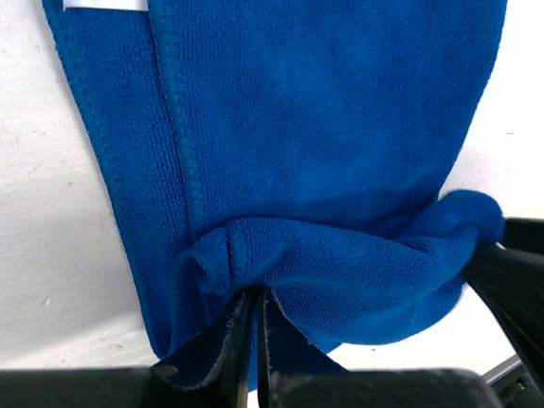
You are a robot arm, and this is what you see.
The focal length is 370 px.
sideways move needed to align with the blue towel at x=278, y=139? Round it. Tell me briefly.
Approximately 1 centimeter to the right.
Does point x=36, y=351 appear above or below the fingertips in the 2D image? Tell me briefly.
In the 2D image, point x=36, y=351 is below the fingertips.
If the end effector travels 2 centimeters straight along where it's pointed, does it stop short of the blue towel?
yep
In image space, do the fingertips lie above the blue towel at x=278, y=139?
Nope.
